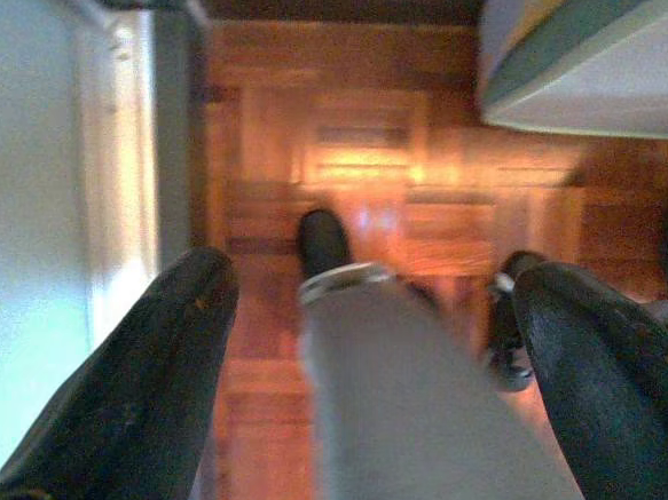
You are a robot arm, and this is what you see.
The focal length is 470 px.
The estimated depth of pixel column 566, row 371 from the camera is 8.1 cm.
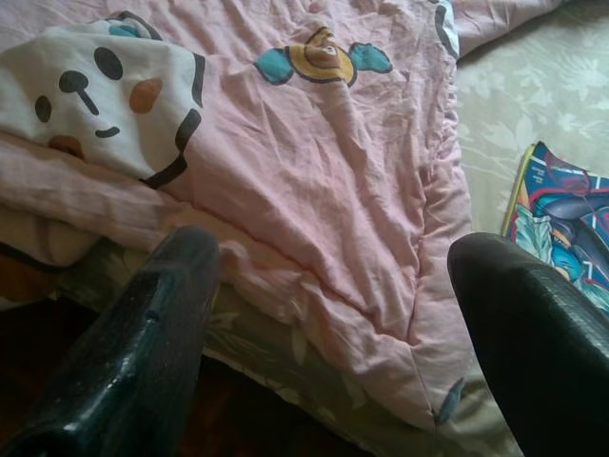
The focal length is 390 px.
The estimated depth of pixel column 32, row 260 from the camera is 28.3 cm.
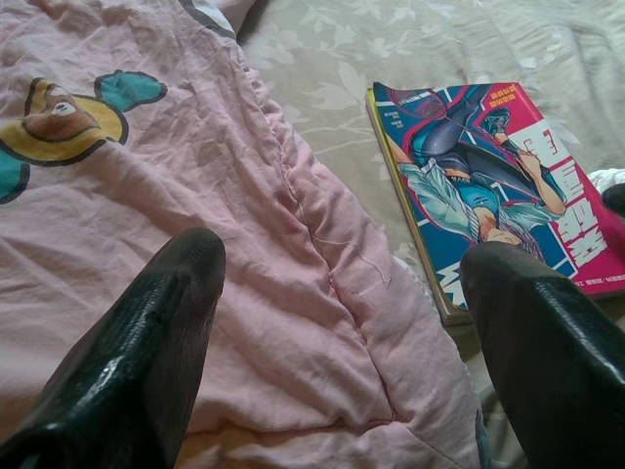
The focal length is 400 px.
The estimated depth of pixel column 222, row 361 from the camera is 18.3 cm.
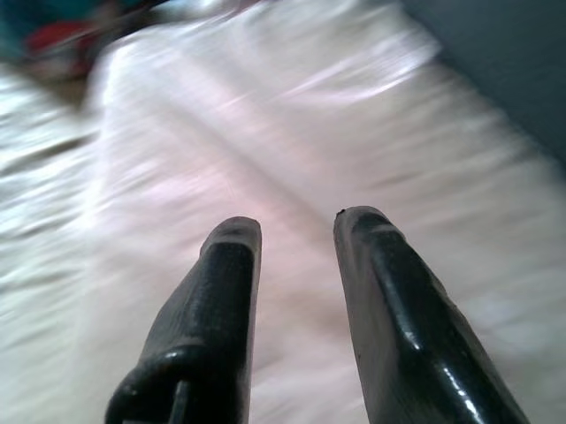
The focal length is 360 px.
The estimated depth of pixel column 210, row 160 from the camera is 27.2 cm.
